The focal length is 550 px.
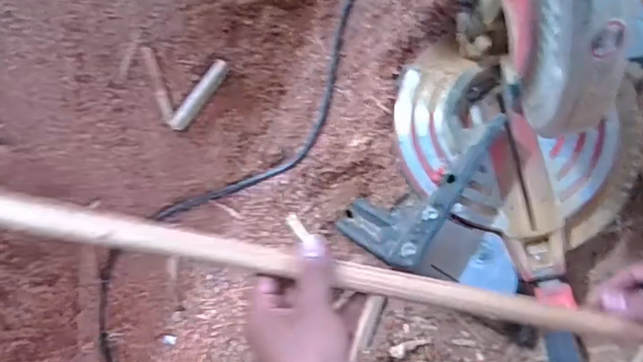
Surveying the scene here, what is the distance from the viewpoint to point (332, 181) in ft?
2.411

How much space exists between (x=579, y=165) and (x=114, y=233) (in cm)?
51.0

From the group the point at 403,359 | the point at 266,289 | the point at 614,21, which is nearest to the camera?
the point at 614,21

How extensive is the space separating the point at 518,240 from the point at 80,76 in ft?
2.034

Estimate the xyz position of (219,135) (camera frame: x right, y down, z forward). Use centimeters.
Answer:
(-13.3, -6.0, 76.7)

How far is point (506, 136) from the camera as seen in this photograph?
65.1cm

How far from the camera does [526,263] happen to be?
0.626 metres

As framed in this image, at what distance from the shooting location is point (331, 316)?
40.6 centimetres

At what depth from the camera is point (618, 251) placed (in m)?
0.668

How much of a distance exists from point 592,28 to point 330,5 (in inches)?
19.29

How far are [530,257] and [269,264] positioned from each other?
1.118 feet

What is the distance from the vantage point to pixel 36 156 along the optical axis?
0.809 meters

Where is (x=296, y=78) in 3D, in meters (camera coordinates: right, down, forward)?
(-0.032, -0.140, 0.771)

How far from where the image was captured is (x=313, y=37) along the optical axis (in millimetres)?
781

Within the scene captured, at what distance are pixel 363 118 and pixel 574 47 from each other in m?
0.403

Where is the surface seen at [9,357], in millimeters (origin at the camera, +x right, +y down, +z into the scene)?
(-392, 225, 751)

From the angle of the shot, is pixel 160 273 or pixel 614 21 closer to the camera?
pixel 614 21

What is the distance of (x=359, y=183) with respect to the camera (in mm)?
728

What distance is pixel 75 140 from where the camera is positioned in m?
0.791

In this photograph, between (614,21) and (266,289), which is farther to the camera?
(266,289)

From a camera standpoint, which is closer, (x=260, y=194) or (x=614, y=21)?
(x=614, y=21)

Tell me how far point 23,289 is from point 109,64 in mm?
315

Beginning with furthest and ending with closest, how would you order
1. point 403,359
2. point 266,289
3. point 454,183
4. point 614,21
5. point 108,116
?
point 108,116 → point 403,359 → point 454,183 → point 266,289 → point 614,21
